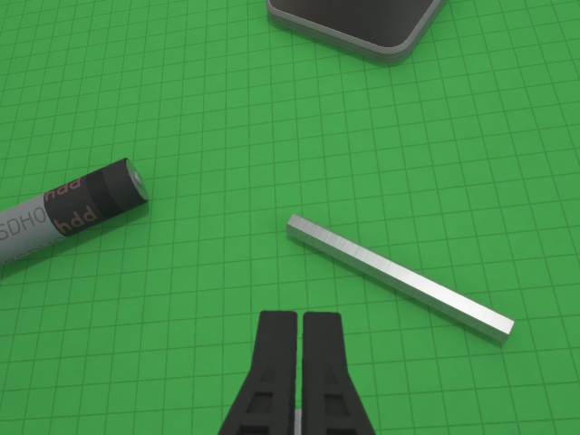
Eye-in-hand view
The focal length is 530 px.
> Estimate depth: the battery at [70, 209]. Tell me briefly.
About 18.6 cm.
> Estimate depth: the spot at pixel [485, 200]. Tell me briefly.
About 17.9 cm.
> Estimate depth: the spot at pixel [499, 97]. Tell me briefly.
About 19.5 cm.
> Estimate depth: the spot at pixel [546, 31]. Tell me briefly.
About 20.5 cm.
